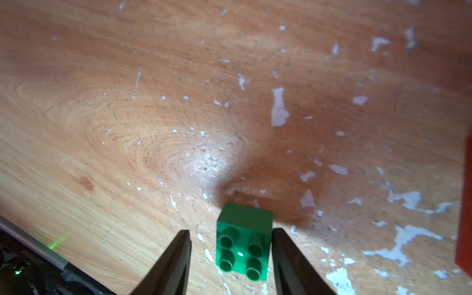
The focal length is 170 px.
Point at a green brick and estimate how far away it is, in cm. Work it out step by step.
Pixel: (243, 223)
Edges: (216, 238), (270, 244)
Apparent size = √((270 − 216)² + (244 − 238)²) = 54 px
Physical size ≈ 3.0 cm
Depth = focal length × physical size ÷ apparent size = 170 × 3.0 ÷ 54 = 9.4 cm
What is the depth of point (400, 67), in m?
0.073
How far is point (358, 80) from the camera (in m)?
0.078
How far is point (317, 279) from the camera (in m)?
0.061
